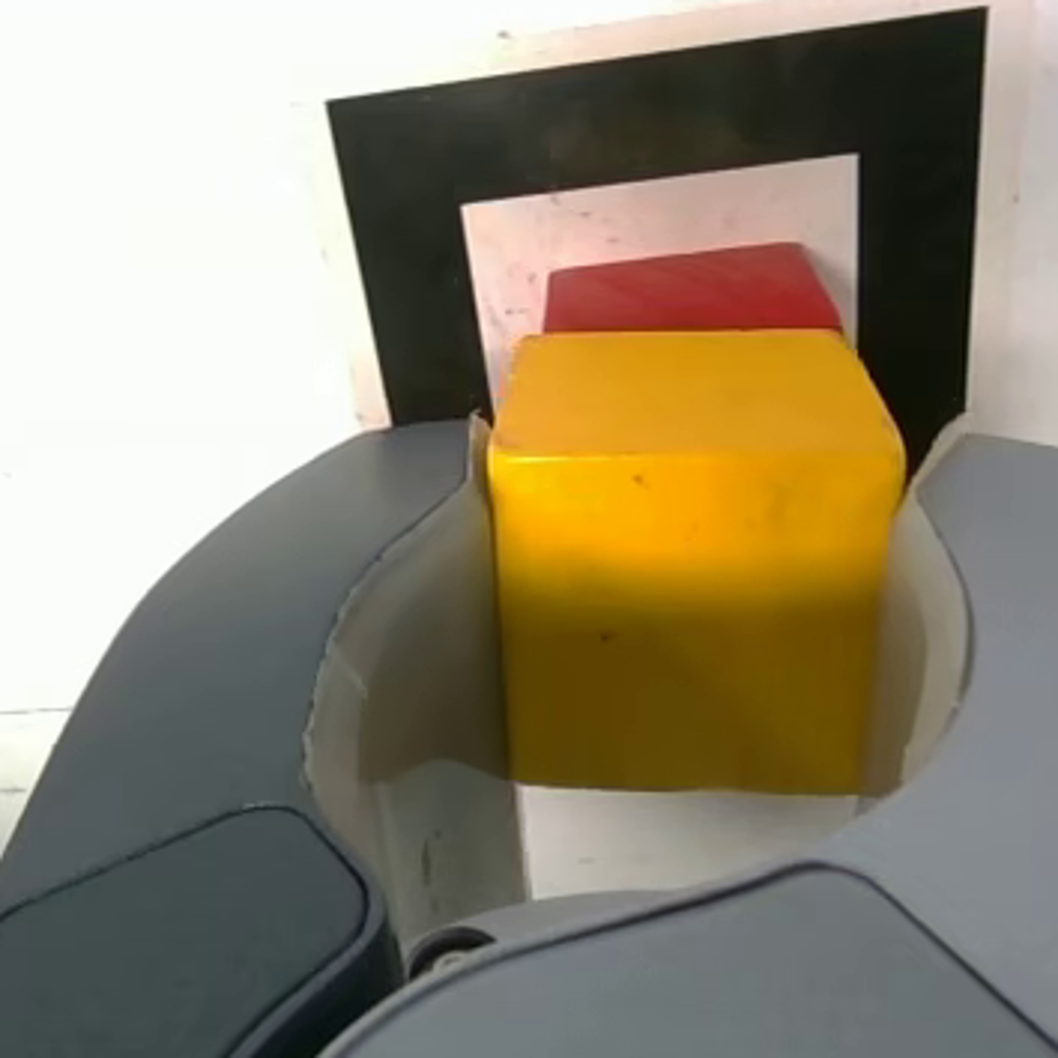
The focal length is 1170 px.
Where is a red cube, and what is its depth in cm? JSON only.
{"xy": [688, 291], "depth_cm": 17.5}
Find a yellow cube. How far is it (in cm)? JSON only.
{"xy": [688, 560], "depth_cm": 11.0}
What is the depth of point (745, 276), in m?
0.176
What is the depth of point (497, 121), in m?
0.177
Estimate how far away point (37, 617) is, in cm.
23.0
